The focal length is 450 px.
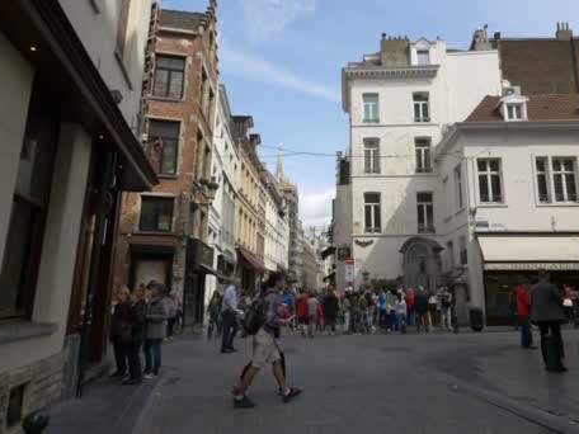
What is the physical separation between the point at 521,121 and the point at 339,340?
47.7 ft

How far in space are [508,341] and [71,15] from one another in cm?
1301

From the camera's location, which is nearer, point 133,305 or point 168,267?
point 133,305

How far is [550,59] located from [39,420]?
41.3 metres

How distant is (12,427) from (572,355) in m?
9.94

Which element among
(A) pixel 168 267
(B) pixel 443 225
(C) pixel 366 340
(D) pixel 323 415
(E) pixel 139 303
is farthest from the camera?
(B) pixel 443 225

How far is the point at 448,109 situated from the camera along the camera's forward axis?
26.8 m

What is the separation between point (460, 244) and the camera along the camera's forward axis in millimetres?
22218

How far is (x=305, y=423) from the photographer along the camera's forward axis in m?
4.90

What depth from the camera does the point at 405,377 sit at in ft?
24.4

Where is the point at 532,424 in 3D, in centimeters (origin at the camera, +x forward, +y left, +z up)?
(459, -258, -221)

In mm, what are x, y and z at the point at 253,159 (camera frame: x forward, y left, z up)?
(35051, 2735, 4463)

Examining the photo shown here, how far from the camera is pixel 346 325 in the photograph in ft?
61.7

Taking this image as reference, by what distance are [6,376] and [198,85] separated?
17.9 m

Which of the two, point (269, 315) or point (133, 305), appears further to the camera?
point (133, 305)

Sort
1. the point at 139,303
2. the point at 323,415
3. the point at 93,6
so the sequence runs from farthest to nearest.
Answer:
the point at 139,303 > the point at 93,6 > the point at 323,415

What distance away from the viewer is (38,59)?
4769mm

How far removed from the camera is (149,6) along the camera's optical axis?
390 inches

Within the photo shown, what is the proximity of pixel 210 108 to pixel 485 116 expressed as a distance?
14.3 m

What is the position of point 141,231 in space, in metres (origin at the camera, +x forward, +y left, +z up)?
(19.14, 6.07, -0.60)

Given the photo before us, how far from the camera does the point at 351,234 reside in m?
26.8

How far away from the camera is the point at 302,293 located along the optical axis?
1776 centimetres

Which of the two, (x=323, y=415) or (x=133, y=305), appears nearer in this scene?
(x=323, y=415)
